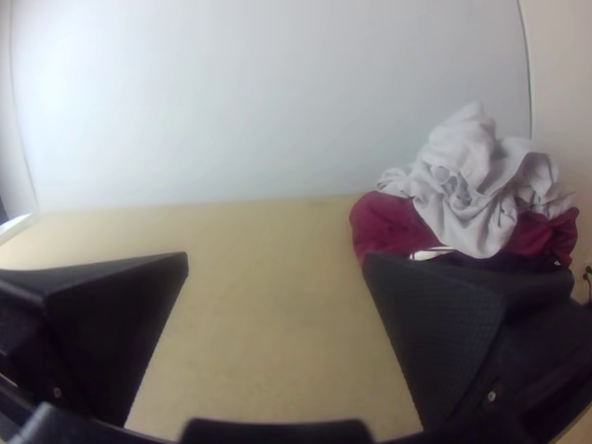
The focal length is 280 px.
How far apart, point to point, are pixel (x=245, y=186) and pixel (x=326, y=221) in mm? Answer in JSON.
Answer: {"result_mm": 311}
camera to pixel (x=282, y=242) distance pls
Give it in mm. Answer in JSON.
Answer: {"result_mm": 426}
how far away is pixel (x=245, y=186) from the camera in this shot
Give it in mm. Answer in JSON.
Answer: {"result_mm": 707}
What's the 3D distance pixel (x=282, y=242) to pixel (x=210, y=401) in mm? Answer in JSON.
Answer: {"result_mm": 266}
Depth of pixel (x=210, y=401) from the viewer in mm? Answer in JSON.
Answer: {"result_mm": 194}
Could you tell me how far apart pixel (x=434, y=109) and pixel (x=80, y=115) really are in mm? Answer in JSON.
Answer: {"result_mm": 1044}
